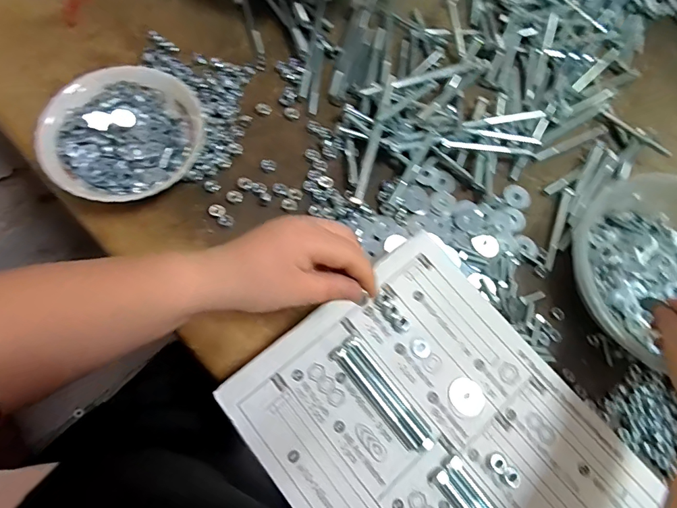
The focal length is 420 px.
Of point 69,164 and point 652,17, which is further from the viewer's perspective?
point 652,17

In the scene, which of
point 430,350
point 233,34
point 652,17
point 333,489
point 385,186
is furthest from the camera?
point 652,17

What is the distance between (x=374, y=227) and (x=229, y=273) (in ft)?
0.667

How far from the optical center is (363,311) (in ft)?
1.229

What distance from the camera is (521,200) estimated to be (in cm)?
46.0

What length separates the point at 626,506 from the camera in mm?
329

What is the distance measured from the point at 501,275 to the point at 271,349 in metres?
0.239

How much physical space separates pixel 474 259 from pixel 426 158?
0.125 meters

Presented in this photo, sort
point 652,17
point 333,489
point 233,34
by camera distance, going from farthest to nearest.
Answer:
point 652,17
point 233,34
point 333,489

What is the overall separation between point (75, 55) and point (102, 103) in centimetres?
13.9

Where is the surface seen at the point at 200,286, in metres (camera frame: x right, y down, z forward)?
(-0.087, 0.021, 0.265)

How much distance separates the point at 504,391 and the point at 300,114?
356 mm

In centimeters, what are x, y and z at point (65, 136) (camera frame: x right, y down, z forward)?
(-26.3, -11.3, 40.3)

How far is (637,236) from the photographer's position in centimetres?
42.5

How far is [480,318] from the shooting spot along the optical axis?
0.388 metres

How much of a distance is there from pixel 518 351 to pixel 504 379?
0.099ft

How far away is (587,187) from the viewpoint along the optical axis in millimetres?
464

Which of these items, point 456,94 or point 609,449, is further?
point 456,94

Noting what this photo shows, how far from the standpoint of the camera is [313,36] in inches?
20.11

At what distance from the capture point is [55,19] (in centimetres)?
50.8

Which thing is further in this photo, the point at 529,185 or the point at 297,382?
the point at 529,185

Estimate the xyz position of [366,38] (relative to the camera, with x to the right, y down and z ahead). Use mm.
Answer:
(35, -269, 524)

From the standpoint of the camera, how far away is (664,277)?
0.426 meters
